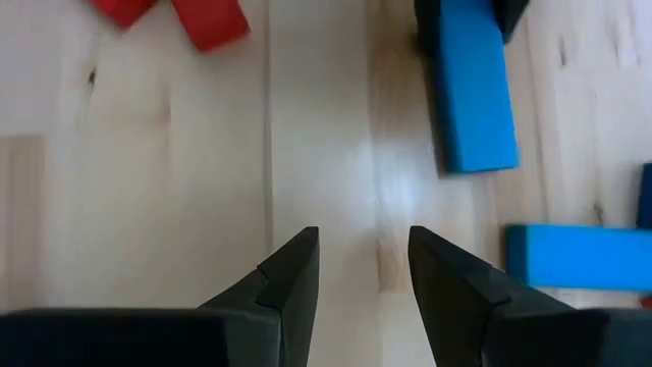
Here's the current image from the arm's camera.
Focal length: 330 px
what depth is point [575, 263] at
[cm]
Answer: 12.8 cm.
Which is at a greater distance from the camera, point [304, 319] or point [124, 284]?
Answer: Point [124, 284].
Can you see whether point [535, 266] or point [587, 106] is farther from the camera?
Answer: Point [587, 106].
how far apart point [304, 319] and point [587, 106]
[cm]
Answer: 16.1 cm.
